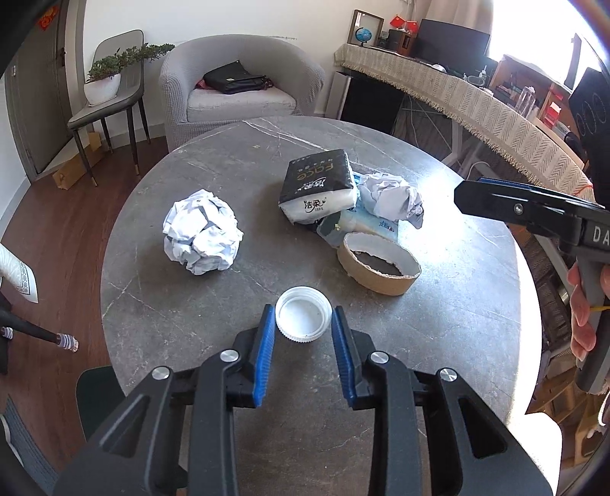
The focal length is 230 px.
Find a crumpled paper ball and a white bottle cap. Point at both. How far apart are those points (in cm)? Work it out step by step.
Crumpled paper ball: pixel (202, 237), depth ≈ 12.0 cm
White bottle cap: pixel (303, 313), depth ≈ 13.0 cm
Gap across the image ≈ 7.0 cm
Depth gap = 13.0 - 12.0 = 1.0 cm
Straight-line distance = sqrt(gap across the image^2 + depth gap^2) = sqrt(7.0^2 + 1.0^2) = 7.1 cm
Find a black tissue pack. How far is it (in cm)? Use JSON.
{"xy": [318, 187], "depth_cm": 15.3}
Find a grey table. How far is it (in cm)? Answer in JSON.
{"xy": [236, 153], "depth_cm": 23.8}
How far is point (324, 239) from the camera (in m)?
0.177
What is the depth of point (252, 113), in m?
0.851
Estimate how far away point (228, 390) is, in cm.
6.5
